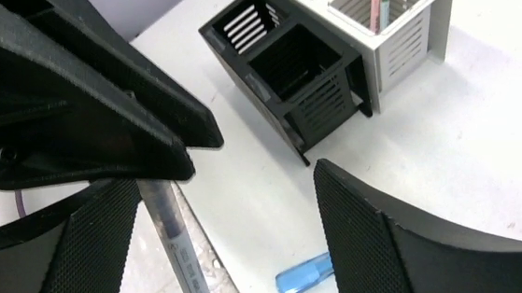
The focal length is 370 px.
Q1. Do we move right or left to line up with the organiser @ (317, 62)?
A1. right

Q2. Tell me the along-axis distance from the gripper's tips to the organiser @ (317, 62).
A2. approx. 0.263 meters

